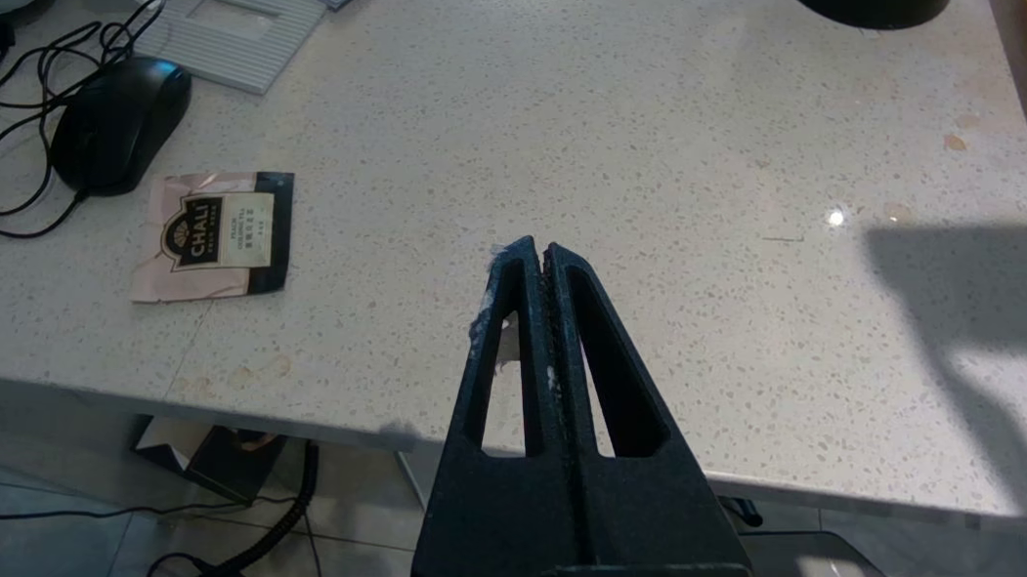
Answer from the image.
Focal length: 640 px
**Question:** i need the depth for the black mouse seen at [126, 109]
**Answer:** 409 millimeters

**Question:** Next: overall length of the black mouse seen at [126, 109].
**Answer:** 106 millimeters

**Question:** How wide do my fingers need to spread to hold the black mouse seen at [126, 109]?
**Answer:** 64 millimeters

